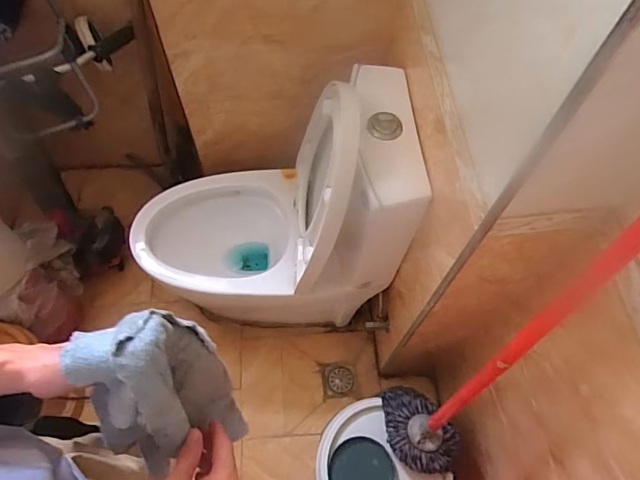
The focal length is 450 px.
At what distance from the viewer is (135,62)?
4.156 feet

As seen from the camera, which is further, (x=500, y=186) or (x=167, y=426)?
(x=500, y=186)

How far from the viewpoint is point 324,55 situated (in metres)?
1.055

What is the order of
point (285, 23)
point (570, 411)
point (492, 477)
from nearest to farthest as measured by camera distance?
point (570, 411) → point (285, 23) → point (492, 477)

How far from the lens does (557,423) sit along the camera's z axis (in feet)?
2.454

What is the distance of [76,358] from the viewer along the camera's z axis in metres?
0.353

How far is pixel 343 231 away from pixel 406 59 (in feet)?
1.460

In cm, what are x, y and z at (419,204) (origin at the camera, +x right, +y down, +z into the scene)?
(19.4, -7.0, 87.4)

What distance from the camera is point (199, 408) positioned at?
471 millimetres

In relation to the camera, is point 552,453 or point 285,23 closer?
point 552,453

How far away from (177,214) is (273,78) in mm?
480

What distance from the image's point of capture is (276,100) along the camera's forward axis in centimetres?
114.6

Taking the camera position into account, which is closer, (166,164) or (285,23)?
(285,23)

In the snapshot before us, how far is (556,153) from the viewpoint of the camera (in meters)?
0.474

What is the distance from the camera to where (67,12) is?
111.5cm

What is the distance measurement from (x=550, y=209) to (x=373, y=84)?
0.496 metres

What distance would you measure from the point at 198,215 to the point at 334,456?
2.418 feet

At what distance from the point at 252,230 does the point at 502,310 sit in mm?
726

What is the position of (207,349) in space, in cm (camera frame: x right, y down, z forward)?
(-11.6, 11.4, 46.3)

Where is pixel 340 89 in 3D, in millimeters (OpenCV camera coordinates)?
(39, -287, 850)

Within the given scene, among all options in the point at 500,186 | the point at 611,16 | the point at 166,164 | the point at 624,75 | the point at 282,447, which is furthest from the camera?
the point at 166,164

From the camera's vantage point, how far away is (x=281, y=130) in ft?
4.032

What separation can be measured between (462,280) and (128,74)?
1128 mm
